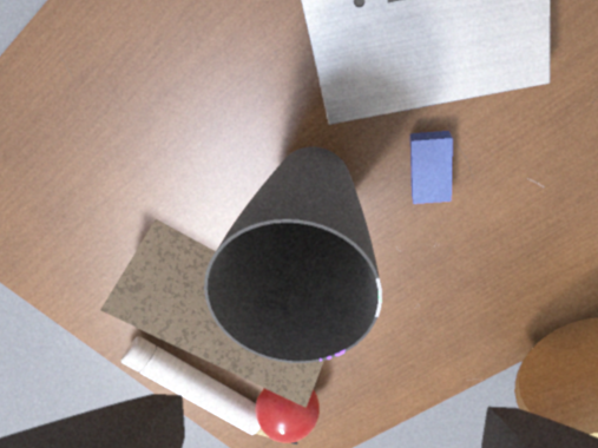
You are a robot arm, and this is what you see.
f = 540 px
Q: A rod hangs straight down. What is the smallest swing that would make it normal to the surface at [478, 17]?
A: 0°
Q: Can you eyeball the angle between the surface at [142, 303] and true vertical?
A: 34°
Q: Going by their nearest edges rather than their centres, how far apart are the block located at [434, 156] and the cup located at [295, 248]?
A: 28 millimetres
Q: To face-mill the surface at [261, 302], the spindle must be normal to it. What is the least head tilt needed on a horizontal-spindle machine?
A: 6°
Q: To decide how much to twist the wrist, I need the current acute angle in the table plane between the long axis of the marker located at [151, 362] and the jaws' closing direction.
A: 39°
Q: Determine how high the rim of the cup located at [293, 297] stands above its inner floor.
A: 94 millimetres
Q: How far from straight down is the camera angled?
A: 29°
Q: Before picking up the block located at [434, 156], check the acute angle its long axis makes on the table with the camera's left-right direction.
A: 82°
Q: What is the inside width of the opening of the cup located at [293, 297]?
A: 61 millimetres
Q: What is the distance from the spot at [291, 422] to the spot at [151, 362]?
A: 91 millimetres
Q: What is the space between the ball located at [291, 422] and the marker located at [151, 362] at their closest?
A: 6 millimetres
